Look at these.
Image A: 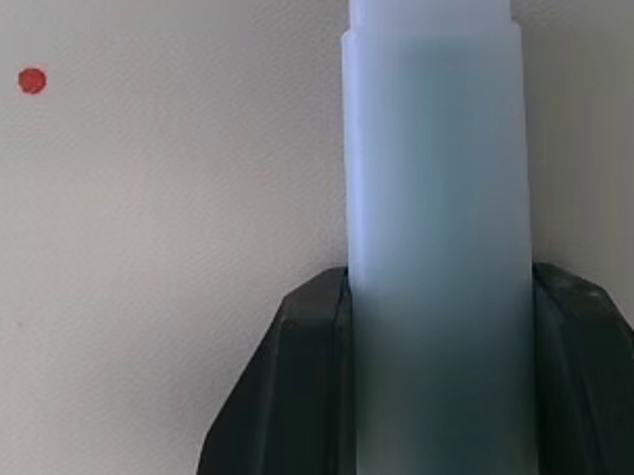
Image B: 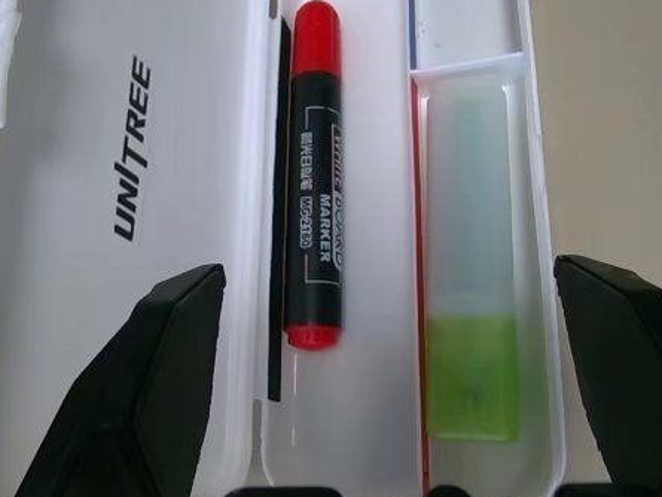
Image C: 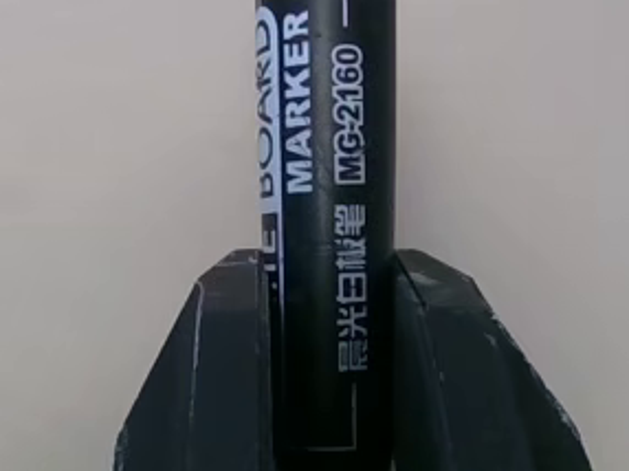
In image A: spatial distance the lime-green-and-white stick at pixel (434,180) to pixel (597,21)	4cm
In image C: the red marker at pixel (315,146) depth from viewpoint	11cm
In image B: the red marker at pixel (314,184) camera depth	19cm
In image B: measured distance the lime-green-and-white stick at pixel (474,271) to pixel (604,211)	4cm
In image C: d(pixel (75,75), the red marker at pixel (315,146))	10cm
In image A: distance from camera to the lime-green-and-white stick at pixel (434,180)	11cm
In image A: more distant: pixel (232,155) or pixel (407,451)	pixel (232,155)
